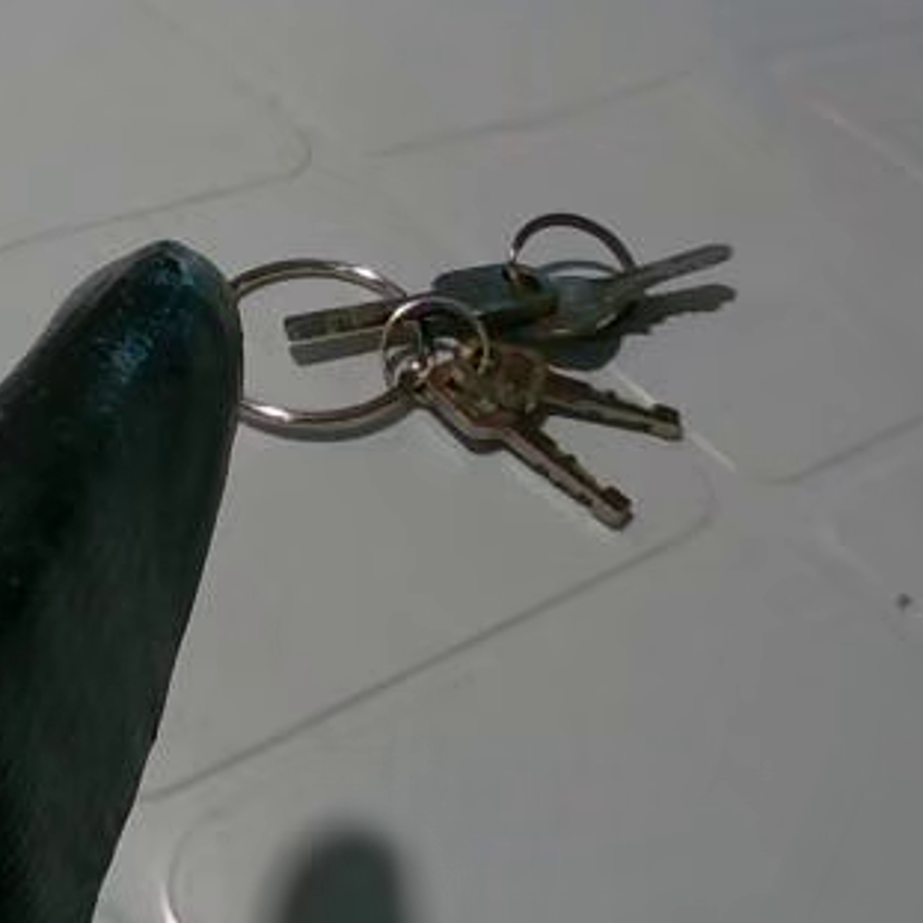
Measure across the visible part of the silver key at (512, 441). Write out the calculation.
Real span: about 3.8 cm
Edges: (428, 369), (615, 530)
Apparent span = sqrt((615 - 428)^2 + (530 - 369)^2) = 247 px
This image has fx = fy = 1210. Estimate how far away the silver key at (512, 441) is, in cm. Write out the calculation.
Depth = focal length * real span / apparent span = 1210 * 3.8 / 247 = 18.6 cm
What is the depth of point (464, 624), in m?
0.157
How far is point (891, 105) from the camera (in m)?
0.291
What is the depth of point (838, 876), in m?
0.137
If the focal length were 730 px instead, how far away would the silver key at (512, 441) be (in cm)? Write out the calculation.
Depth = focal length * real span / apparent span = 730 * 3.8 / 247 = 11.2 cm
